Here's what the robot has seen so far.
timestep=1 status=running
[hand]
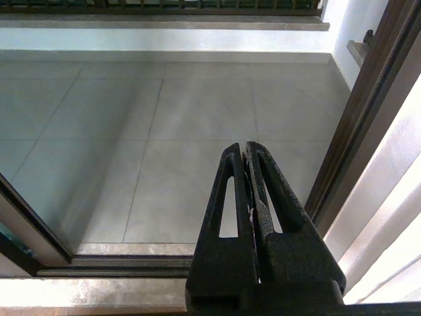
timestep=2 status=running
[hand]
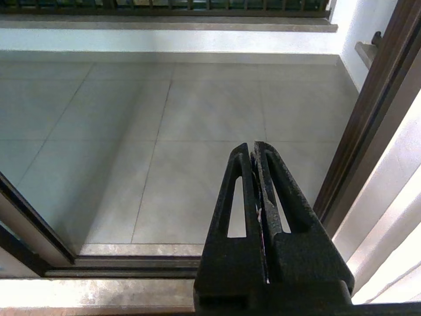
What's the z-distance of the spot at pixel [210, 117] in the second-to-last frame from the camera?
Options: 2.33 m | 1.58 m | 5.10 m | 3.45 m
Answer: 1.58 m
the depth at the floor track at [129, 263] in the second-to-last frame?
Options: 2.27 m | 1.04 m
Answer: 1.04 m
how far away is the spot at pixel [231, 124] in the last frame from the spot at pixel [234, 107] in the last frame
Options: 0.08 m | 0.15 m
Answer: 0.15 m
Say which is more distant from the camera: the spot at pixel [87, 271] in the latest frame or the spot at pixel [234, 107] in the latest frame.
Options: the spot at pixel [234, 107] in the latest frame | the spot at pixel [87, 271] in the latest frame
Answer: the spot at pixel [234, 107] in the latest frame
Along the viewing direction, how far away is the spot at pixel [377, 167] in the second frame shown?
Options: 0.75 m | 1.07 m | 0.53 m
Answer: 0.53 m
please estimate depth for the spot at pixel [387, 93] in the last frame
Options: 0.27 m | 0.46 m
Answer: 0.46 m
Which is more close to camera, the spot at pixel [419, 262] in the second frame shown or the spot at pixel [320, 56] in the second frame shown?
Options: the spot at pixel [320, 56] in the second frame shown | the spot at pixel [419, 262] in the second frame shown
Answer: the spot at pixel [419, 262] in the second frame shown
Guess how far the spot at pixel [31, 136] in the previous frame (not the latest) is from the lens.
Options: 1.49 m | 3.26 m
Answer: 1.49 m
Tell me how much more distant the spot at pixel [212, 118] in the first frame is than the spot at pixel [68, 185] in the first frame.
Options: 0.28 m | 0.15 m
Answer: 0.28 m
